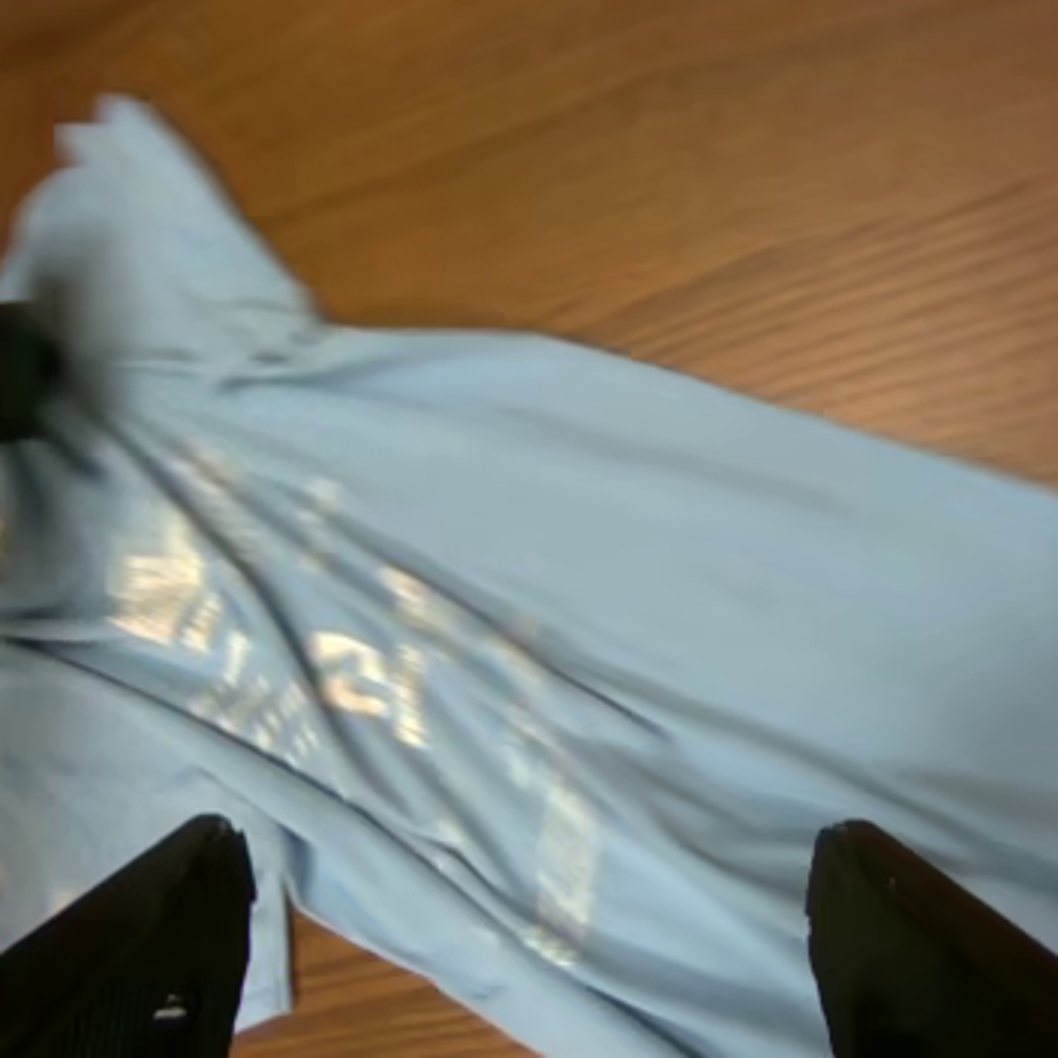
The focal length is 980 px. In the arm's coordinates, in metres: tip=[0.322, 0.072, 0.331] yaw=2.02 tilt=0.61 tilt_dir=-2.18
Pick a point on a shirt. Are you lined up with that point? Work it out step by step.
Shirt: pixel (626, 575)
Going straight down, the gripper lands at: (791, 664)
Error right in the image ≈ -0.073 m
Error up in the image ≈ 0.038 m
Image right, in the arm's axes = (cos(yaw), sin(yaw)) = (cos(2.02), sin(2.02)) = (-0.434, 0.901)
Image up, in the arm's axes = (-sin(yaw), cos(yaw)) = (-0.901, -0.434)
Move = error right × image right + error up × image up = -0.073 × (-0.434, 0.901) + 0.038 × (-0.901, -0.434) = (-0.003, -0.082) m
Target = tip + move = (0.322, 0.072) + (-0.003, -0.082) = (0.319, -0.010) m
Length of the move = √((-0.003)² + (-0.082)²) = 0.082 m
Lined up (within 0.02 m)? 0.082 ≥ 0.02, so no
